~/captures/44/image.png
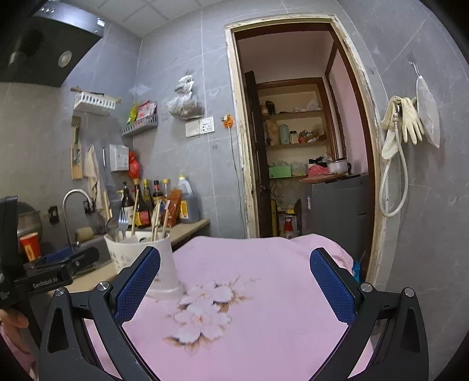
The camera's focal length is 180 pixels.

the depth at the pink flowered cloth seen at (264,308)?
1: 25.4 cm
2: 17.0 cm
1

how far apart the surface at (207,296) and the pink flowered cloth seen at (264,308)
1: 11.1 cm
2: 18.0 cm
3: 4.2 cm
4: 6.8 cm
1

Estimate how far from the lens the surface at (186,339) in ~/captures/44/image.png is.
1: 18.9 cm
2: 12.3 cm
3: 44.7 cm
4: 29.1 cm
1

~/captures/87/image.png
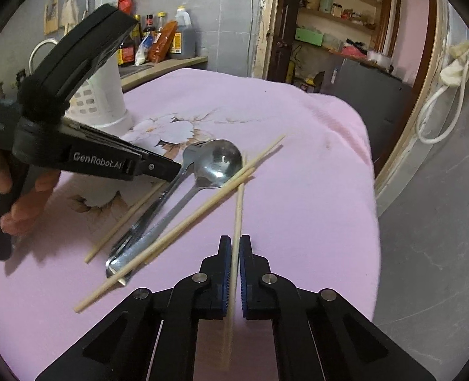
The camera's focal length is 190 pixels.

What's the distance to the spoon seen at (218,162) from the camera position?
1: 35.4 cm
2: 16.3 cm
2

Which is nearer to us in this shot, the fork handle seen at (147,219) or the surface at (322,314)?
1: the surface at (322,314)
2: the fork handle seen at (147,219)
1

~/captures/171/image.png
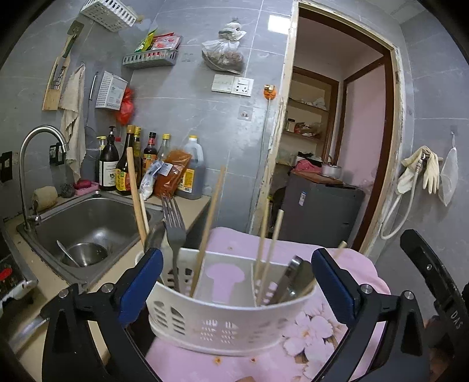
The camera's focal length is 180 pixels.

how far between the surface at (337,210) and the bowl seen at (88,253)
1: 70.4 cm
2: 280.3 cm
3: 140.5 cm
3

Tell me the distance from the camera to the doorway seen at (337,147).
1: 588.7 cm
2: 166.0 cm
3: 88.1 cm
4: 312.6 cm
2

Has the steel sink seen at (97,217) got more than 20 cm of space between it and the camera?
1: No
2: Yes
2

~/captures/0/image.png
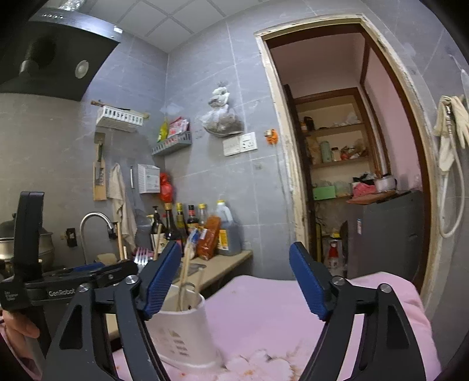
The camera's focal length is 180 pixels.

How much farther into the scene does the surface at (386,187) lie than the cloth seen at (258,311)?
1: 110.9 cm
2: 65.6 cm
2

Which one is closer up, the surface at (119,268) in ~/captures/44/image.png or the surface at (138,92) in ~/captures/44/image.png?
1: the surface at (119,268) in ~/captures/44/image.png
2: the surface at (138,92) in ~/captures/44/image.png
1

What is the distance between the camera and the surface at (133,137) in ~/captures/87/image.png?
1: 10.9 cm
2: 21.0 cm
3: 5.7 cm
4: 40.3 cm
2

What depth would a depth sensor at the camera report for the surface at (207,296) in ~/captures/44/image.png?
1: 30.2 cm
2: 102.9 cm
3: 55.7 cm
1

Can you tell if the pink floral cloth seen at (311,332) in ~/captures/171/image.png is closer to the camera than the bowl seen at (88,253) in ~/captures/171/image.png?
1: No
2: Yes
2

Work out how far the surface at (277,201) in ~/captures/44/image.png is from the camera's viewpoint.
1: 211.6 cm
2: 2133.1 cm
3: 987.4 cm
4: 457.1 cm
1

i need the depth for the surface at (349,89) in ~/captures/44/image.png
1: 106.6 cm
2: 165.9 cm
1

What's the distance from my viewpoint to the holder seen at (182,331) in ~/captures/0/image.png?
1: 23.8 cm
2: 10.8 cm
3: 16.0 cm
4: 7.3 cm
3

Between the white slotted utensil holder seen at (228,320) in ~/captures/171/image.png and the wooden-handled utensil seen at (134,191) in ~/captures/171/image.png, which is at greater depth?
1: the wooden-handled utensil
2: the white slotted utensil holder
1

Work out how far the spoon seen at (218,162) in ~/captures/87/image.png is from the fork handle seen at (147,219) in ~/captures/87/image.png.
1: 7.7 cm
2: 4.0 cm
1

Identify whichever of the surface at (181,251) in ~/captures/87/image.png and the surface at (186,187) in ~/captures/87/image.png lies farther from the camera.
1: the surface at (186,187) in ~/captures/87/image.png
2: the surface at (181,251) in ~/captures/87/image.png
1

